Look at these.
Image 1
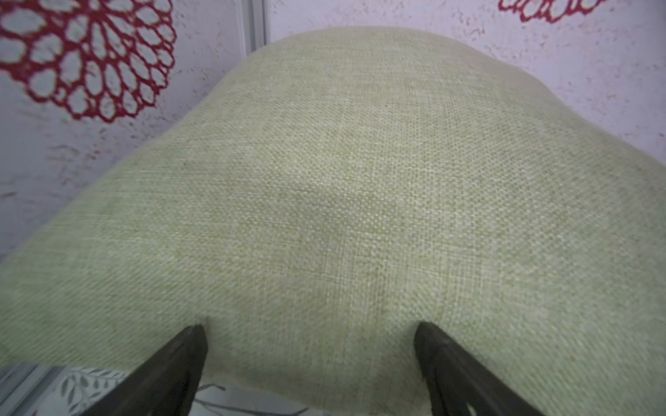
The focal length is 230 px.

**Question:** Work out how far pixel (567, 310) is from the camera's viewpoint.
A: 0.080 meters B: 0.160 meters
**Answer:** A: 0.080 meters

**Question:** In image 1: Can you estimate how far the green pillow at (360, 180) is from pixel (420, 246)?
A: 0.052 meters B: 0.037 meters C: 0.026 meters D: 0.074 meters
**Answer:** B: 0.037 meters

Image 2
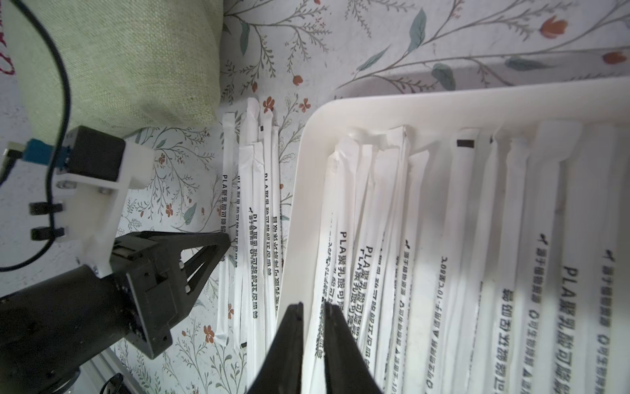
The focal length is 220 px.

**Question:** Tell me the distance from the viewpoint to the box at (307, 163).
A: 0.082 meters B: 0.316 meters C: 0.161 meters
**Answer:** C: 0.161 meters

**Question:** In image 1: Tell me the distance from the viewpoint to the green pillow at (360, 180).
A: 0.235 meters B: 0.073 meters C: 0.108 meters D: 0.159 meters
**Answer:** C: 0.108 meters

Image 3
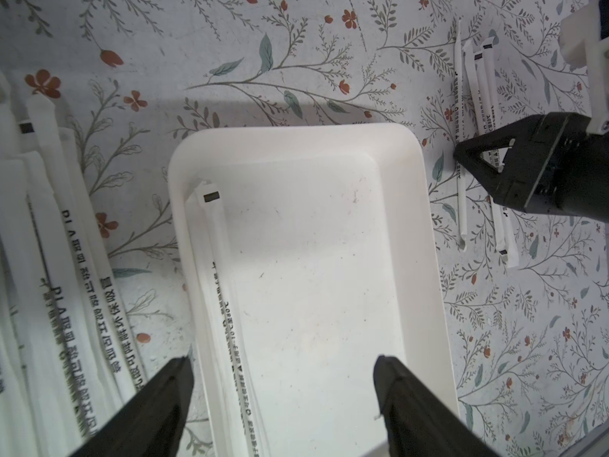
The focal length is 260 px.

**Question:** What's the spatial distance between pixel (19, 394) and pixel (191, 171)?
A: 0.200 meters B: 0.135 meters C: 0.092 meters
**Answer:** B: 0.135 meters

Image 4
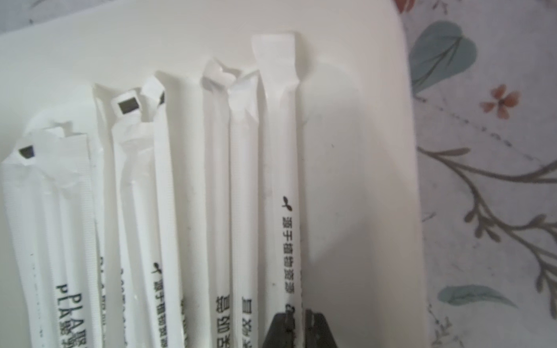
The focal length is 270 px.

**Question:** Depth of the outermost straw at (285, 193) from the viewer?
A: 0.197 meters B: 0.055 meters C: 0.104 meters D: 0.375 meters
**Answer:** C: 0.104 meters

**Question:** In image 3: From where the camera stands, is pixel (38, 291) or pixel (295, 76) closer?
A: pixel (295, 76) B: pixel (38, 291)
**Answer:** B: pixel (38, 291)

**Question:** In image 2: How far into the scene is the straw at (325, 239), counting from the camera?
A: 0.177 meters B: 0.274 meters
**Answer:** A: 0.177 meters

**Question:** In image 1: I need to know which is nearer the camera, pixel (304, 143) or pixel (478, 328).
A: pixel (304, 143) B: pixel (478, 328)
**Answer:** B: pixel (478, 328)

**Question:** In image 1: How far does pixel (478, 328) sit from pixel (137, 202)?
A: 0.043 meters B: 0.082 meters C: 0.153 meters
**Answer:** C: 0.153 meters

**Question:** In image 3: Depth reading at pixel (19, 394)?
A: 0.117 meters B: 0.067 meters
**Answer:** A: 0.117 meters

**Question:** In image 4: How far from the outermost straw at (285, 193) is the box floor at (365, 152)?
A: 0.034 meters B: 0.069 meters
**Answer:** A: 0.034 meters

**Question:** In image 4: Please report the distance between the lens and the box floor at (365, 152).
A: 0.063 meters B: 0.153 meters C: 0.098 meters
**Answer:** C: 0.098 meters

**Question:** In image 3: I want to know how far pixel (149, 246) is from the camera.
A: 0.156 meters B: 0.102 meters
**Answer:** A: 0.156 meters

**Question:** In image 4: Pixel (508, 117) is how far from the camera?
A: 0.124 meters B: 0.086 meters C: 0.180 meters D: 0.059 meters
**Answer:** B: 0.086 meters

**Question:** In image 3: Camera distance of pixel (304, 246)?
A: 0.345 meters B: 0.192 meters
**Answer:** B: 0.192 meters

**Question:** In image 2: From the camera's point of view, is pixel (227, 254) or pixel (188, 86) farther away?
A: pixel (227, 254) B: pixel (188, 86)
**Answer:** A: pixel (227, 254)

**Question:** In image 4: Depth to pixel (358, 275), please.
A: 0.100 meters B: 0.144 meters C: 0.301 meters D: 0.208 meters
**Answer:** A: 0.100 meters

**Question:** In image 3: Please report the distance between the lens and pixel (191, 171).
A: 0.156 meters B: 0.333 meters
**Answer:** A: 0.156 meters

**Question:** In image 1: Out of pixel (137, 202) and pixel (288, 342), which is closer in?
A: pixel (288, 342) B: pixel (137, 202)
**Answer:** A: pixel (288, 342)

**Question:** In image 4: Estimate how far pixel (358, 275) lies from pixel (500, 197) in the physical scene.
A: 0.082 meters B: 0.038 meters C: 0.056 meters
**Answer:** C: 0.056 meters

